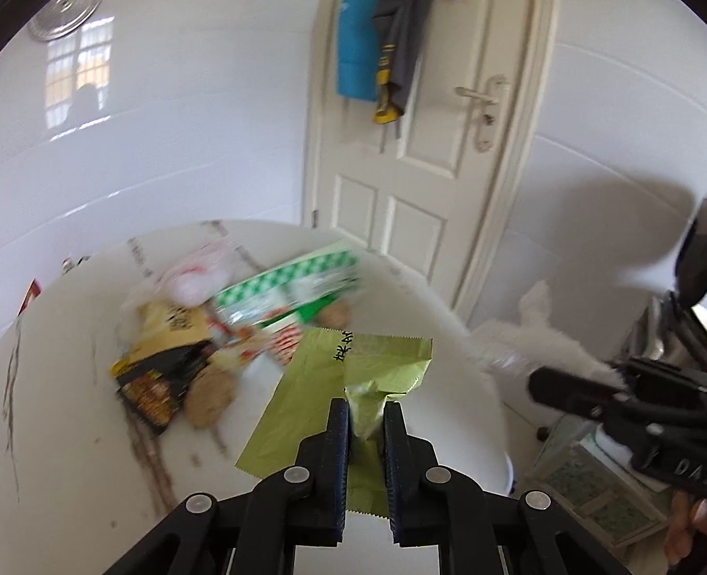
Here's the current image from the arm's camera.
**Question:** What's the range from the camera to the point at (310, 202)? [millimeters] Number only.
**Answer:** 1532

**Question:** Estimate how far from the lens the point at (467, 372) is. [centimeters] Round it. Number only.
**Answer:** 27

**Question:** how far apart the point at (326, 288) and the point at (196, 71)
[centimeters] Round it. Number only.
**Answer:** 112

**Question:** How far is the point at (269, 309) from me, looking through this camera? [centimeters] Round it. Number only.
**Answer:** 30

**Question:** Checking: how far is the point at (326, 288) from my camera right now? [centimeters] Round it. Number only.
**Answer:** 32

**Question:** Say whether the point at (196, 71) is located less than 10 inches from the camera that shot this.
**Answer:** no

